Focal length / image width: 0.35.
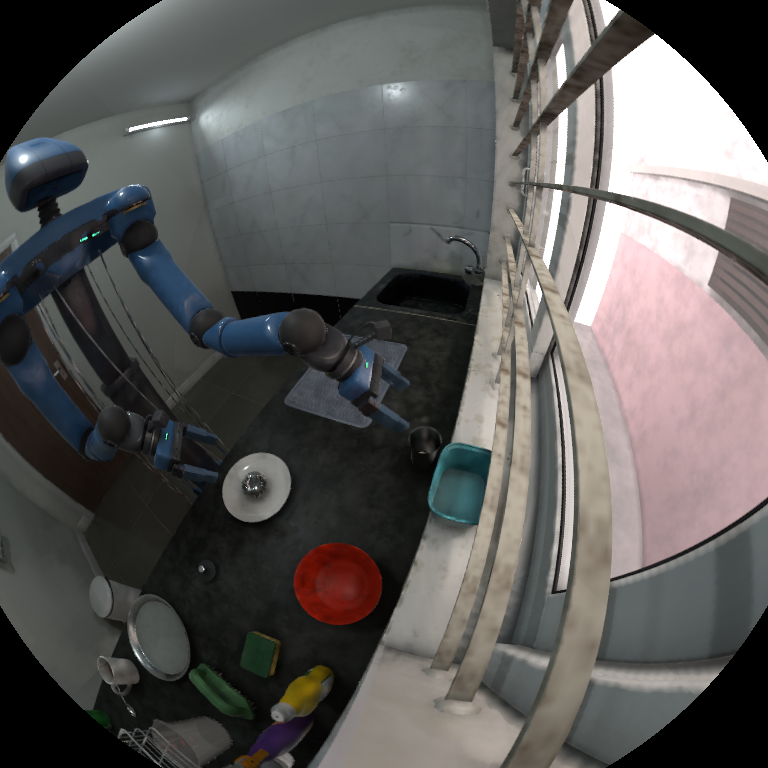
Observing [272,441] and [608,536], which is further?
[272,441]

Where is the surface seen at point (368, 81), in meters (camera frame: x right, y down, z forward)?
(-0.085, -1.657, 0.775)

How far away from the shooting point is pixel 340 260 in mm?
1710

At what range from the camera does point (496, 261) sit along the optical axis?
0.949 meters

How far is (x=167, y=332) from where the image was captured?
68.85 inches

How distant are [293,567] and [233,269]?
8.312 ft

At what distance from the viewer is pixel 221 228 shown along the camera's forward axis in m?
1.802

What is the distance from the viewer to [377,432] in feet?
2.363

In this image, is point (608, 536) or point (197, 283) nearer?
point (608, 536)

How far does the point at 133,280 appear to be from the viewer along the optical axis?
1297 millimetres

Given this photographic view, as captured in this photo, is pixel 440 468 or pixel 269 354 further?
pixel 269 354

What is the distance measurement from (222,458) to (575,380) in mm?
1972

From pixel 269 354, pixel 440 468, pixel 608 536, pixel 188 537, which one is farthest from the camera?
pixel 188 537

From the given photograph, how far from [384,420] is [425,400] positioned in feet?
1.217

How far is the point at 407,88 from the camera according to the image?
77.1 cm

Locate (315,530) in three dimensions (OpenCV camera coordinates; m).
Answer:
(-0.155, 0.331, 0.528)

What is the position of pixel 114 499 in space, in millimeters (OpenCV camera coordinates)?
(-2193, 940, 1223)

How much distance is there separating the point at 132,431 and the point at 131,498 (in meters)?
1.926

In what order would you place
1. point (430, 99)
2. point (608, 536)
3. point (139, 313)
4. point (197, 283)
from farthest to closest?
point (197, 283), point (139, 313), point (430, 99), point (608, 536)

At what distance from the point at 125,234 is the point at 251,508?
77.8 cm

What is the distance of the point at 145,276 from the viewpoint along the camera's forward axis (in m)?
0.428

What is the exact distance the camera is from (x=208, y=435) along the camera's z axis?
488 mm

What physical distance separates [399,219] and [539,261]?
135.4 centimetres
